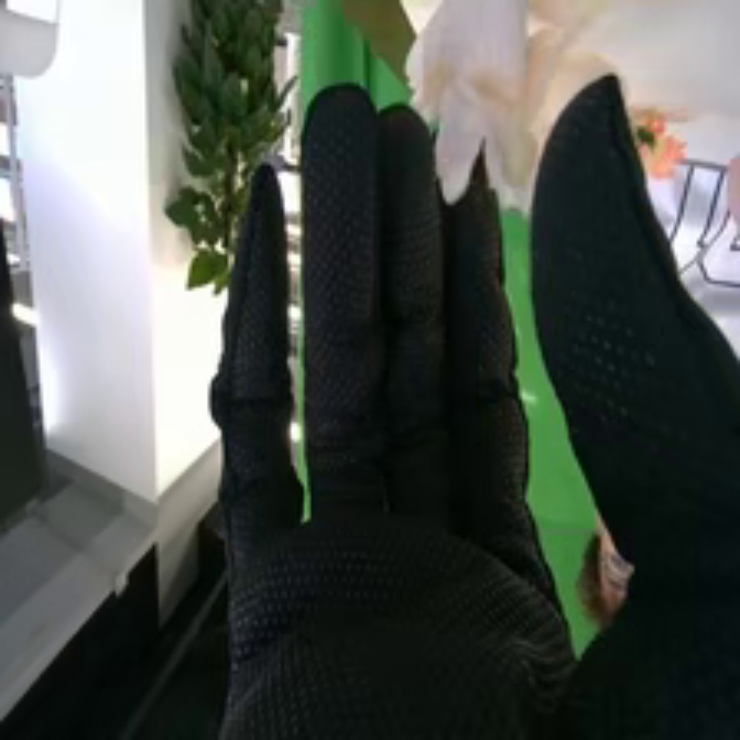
Operator: Which is more close to camera, point (x=130, y=295) or point (x=120, y=523)?
Robot: Point (x=130, y=295)
Operator: please estimate depth for point (x=74, y=265)
I need it in centimetres. A rough figure will do.
Robot: 265 cm
Operator: Determine whether point (x=54, y=140) is positioned at a distance of less than 100 cm from the camera. (Y/N)
Robot: N
Operator: Is point (x=64, y=176) more than 470 cm from where the picture was taken? (Y/N)
Robot: N
